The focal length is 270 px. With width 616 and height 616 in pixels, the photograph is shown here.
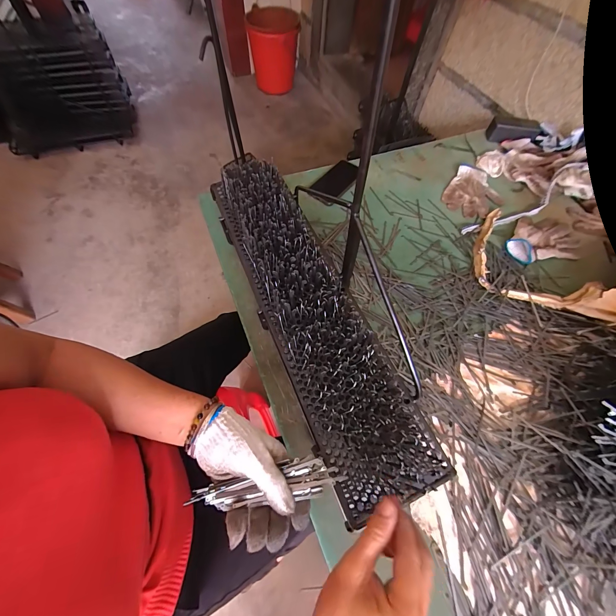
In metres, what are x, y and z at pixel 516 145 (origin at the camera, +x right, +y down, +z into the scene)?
(0.620, -0.482, 0.806)

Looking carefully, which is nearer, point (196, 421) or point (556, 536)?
point (196, 421)

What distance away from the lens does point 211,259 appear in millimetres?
1323

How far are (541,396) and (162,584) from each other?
62.1cm

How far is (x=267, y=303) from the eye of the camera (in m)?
0.438

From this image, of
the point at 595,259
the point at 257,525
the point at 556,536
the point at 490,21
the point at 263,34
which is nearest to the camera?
the point at 257,525

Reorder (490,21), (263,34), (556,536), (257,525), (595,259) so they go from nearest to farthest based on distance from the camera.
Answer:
1. (257,525)
2. (556,536)
3. (595,259)
4. (490,21)
5. (263,34)

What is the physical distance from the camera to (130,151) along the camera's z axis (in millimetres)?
1817

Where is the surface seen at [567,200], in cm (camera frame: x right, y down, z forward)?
(70.4, -29.1, 73.5)

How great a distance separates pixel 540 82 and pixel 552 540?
3.930 ft

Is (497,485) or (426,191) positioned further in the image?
(426,191)

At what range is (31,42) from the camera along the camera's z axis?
1468 millimetres

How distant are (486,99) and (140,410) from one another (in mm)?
1438

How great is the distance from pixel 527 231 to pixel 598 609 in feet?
2.135

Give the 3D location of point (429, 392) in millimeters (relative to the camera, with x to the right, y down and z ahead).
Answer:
(207, 144, 464)

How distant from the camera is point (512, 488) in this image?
0.405 m

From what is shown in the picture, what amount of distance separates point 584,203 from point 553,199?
7.6 centimetres

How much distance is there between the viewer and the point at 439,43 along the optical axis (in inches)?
43.83

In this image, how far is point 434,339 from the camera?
512mm

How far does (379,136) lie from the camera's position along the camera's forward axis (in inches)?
53.92

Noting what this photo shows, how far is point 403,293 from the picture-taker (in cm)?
56.1

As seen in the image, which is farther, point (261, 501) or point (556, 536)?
point (556, 536)

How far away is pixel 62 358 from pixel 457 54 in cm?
156.2
